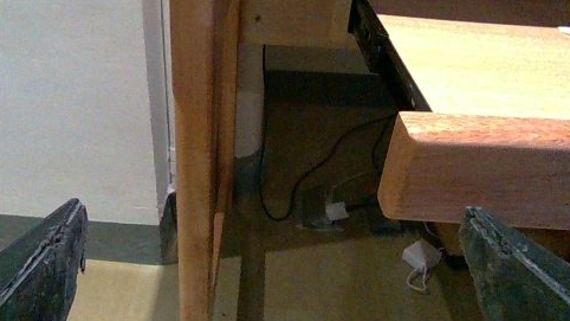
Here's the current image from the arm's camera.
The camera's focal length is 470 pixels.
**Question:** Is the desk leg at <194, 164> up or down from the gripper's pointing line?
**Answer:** down

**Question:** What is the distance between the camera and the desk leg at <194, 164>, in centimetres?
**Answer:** 47

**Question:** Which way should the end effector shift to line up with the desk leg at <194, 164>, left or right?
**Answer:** left

